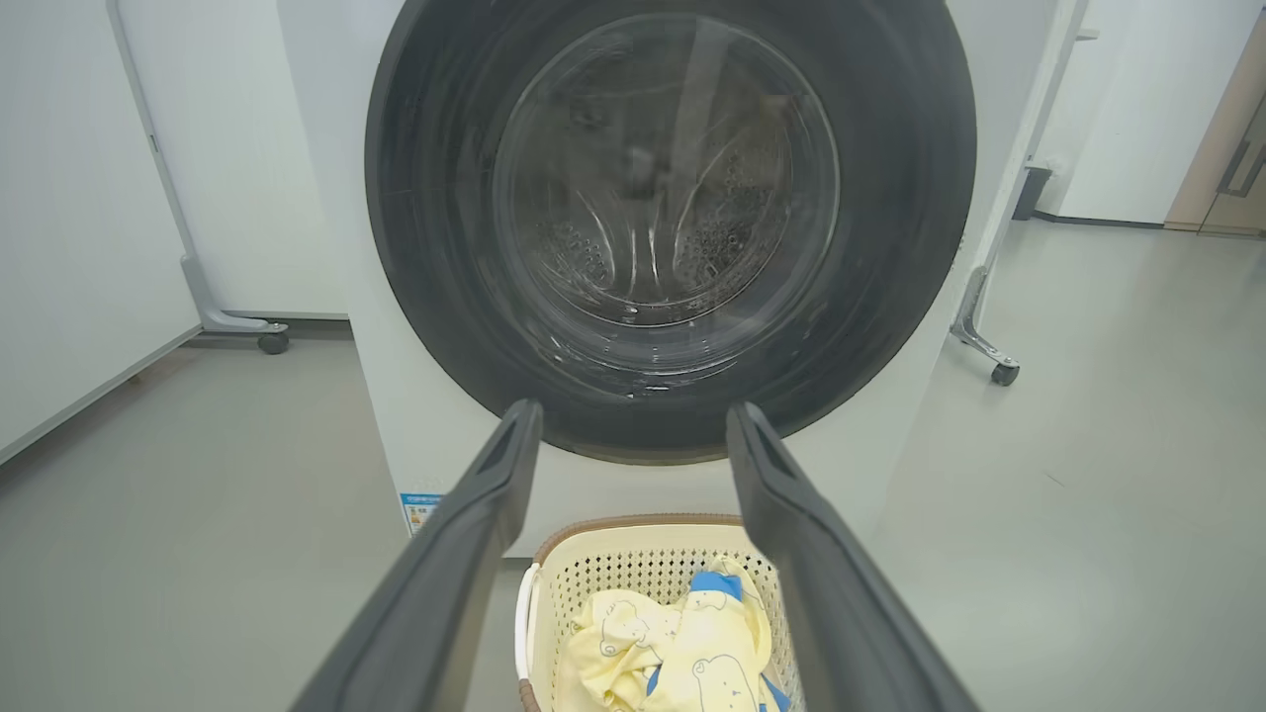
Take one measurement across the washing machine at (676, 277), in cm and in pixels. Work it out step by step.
Physical span ≈ 55.7 cm
Edge pixels: (344, 277), (965, 277)
Apparent span = 965 - 344 = 621 px
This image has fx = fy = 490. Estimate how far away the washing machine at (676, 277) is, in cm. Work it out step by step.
Depth = focal length * physical span / apparent span = 490 * 55.7 / 621 = 44.0 cm
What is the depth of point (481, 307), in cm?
42.9
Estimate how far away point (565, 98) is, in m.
0.382
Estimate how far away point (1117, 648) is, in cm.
55.2
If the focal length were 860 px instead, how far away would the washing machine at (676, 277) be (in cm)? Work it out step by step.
Depth = focal length * physical span / apparent span = 860 * 55.7 / 621 = 77.1 cm
